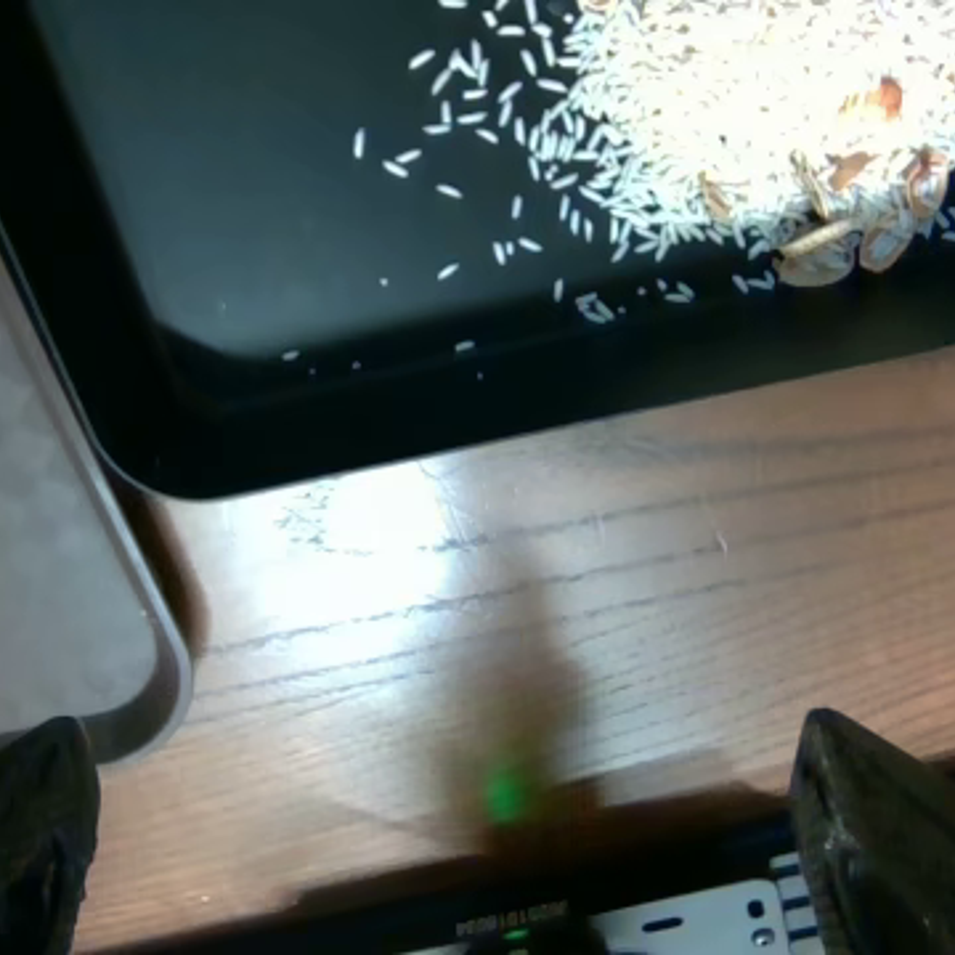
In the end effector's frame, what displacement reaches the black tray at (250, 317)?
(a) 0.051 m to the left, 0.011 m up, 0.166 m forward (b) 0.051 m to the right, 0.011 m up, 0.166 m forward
a

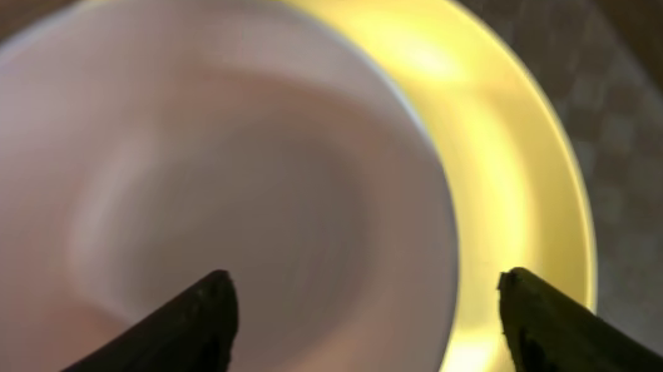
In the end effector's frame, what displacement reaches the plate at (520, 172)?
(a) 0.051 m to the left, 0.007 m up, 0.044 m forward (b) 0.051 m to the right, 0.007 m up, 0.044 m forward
b

